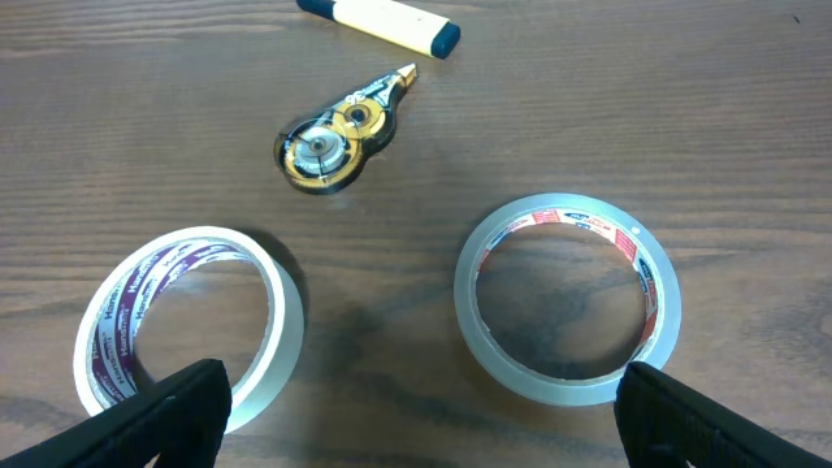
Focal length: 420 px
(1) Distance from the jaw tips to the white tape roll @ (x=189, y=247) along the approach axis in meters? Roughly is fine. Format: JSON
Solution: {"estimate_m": 0.10}
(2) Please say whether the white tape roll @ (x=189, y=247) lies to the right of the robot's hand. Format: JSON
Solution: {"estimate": false}
